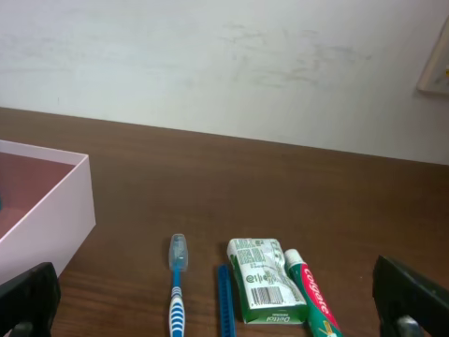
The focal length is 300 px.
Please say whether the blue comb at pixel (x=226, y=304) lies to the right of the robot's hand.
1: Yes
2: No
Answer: 1: Yes
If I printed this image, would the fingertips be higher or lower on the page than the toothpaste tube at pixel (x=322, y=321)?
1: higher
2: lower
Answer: 1: higher
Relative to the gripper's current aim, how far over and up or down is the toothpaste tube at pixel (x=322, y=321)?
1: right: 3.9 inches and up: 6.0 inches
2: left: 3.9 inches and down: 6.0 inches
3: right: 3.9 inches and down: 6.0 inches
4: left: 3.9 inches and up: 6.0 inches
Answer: 3: right: 3.9 inches and down: 6.0 inches
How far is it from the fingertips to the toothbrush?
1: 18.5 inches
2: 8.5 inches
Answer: 2: 8.5 inches
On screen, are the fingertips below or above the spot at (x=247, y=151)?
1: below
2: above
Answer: 1: below
